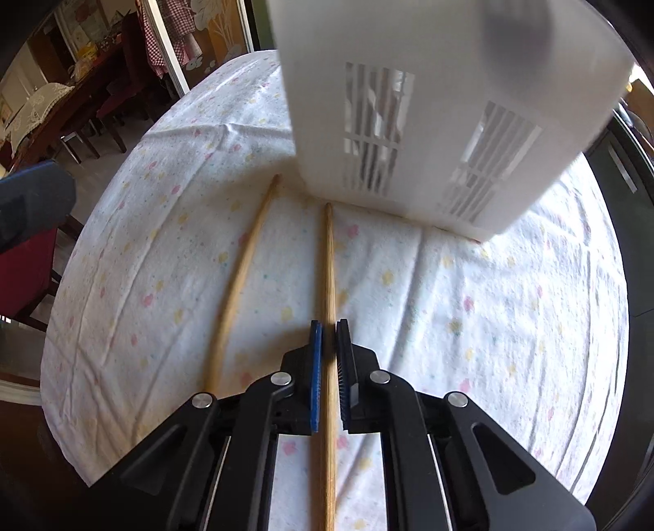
Operator: How far is the surface at <393, 165> from the holder at <429, 101> (mm)?
Robot: 42 mm.
Operator: How far from the camera would you say the surface at <150, 355> is (mm)?
Robot: 127 mm.
Operator: Depth difference? the surface at <283, 163> vs. the holder at <429, 101>. I need it in mm.
Robot: 101 mm.
Operator: How far from the camera would you say the surface at <360, 442> is (mm)?
Robot: 108 mm.
Operator: depth from camera for the surface at <127, 204>
I need it in mm.
Robot: 174 mm.
Operator: What's the camera's distance to the surface at <380, 90> (mm)?
Robot: 76 mm.
Operator: I'd like the distance from the camera to the surface at <526, 363>. I need it in mm.
Robot: 115 mm.
Operator: Estimate the real-world distance between the surface at <150, 355> and the surface at <360, 442>. I need it in mm.
Robot: 137 mm.
